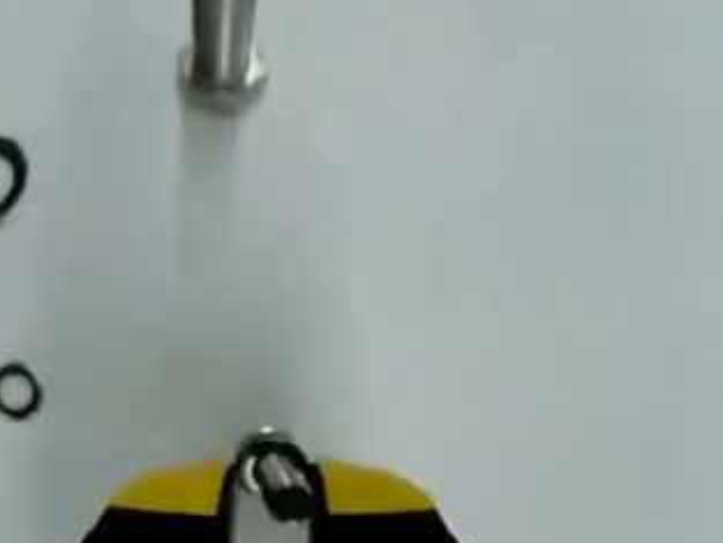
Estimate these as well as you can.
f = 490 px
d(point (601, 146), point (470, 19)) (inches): 3.4
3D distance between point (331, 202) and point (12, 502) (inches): 5.8
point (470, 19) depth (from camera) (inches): 8.1
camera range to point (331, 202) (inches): 6.5
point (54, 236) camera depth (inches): 5.3
